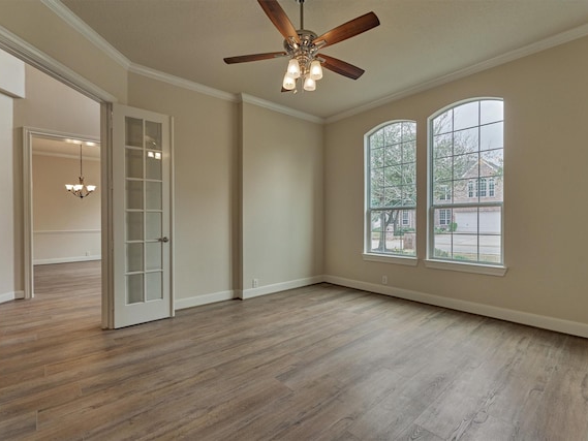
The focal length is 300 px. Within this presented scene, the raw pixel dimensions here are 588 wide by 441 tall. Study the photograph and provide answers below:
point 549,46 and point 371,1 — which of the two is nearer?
point 371,1

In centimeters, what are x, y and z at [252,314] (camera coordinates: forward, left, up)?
(370, 52, -118)

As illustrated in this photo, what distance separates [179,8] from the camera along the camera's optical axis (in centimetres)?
253

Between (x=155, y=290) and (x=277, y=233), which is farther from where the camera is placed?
(x=277, y=233)

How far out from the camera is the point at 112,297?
10.4 ft

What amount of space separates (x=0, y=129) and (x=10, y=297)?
8.29 feet

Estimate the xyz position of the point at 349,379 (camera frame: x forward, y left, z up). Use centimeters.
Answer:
(223, -42, -119)

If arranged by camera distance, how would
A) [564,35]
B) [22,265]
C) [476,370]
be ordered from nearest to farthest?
1. [476,370]
2. [564,35]
3. [22,265]

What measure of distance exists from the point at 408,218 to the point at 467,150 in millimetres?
1186

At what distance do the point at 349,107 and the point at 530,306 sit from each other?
3668mm

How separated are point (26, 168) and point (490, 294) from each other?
22.4 ft

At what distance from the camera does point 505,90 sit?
344 centimetres

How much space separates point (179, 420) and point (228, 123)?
3701 mm

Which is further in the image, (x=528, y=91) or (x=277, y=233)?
(x=277, y=233)

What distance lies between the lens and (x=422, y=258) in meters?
4.20

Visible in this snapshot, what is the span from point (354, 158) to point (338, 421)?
13.3 feet

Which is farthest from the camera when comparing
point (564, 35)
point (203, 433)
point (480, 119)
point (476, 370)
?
point (480, 119)

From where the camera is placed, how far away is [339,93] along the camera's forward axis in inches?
170

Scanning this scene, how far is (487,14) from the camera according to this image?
2.66 metres

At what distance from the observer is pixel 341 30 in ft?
6.88

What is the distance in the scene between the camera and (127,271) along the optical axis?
3261 millimetres

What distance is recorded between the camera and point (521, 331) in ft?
10.4

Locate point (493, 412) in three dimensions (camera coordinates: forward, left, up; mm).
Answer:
(1862, -1238, -1194)
